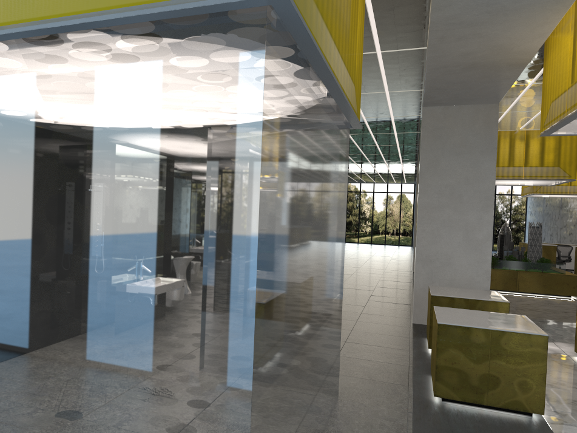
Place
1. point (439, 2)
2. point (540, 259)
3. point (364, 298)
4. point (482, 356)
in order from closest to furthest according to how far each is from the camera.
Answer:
point (439, 2) < point (482, 356) < point (364, 298) < point (540, 259)

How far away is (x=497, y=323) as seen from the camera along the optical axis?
325 inches

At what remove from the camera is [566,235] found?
3772cm

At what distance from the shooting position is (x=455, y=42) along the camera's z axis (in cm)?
893

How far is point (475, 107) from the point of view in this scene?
13.7 m

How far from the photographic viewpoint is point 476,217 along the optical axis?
13.7m

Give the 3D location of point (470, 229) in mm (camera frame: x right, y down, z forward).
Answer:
(4178, 324, 13701)

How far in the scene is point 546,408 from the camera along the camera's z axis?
8.31 m

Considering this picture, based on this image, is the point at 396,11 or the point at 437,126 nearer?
the point at 396,11

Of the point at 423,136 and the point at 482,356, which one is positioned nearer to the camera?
the point at 482,356

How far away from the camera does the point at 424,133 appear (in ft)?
45.6

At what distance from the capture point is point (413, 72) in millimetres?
12721

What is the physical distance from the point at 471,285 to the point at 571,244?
23.0 metres

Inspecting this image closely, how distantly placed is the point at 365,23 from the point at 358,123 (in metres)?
2.88

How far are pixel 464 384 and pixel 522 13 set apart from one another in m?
5.04

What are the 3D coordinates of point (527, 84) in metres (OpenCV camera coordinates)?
(5.50, -3.14, 14.03)

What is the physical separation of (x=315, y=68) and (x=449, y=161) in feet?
32.2

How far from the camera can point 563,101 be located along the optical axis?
350 inches

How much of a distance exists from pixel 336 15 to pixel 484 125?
9.32 metres

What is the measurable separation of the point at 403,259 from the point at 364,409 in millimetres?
28567

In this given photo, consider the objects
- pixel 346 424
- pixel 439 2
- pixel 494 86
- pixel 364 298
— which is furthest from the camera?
pixel 364 298

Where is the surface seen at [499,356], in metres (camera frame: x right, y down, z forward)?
(2.73, 1.89, 7.80)
